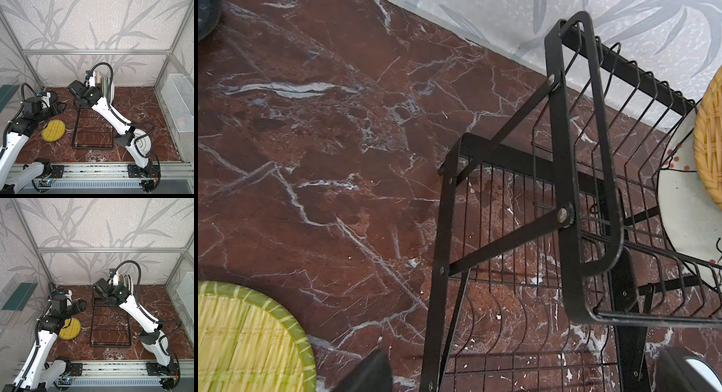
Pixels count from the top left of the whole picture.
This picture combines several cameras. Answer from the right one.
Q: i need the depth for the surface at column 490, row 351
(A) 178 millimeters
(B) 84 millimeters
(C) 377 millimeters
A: (C) 377 millimeters
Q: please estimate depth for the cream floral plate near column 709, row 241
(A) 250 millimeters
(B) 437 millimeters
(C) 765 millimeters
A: (A) 250 millimeters
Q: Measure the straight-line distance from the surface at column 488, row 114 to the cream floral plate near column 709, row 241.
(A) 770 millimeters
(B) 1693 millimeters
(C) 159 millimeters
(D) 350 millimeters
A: (D) 350 millimeters
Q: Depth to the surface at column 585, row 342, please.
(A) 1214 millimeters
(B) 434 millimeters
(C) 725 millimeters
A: (B) 434 millimeters
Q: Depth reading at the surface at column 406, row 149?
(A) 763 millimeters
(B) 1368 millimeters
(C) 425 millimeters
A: (C) 425 millimeters
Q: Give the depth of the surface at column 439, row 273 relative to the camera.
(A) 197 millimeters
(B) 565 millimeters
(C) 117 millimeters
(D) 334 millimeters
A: (D) 334 millimeters
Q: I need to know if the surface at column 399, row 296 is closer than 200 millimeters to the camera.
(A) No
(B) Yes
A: (A) No
